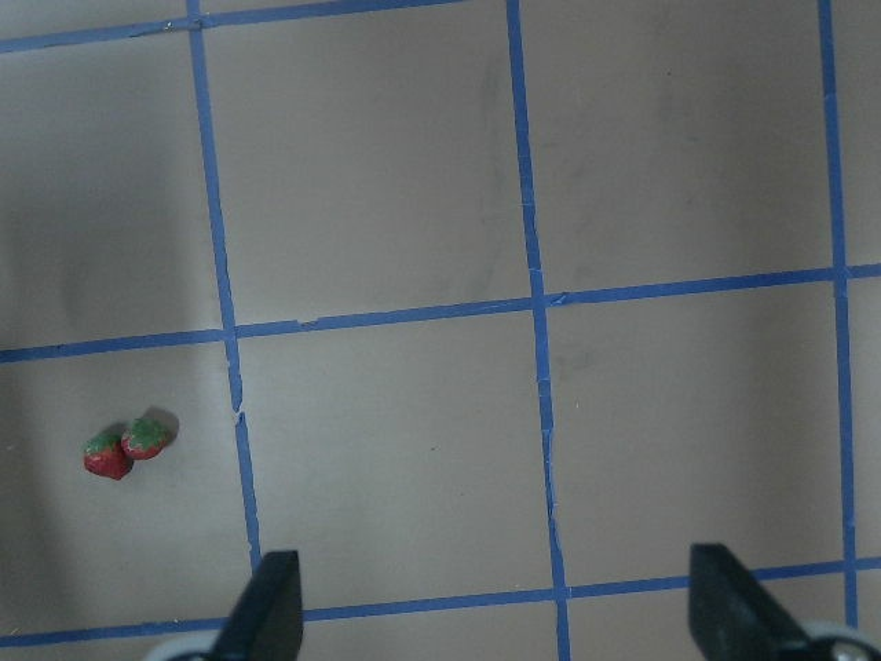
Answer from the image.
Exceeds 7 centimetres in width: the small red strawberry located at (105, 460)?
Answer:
No.
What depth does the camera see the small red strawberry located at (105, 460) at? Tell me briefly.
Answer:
About 48.7 centimetres from the camera.
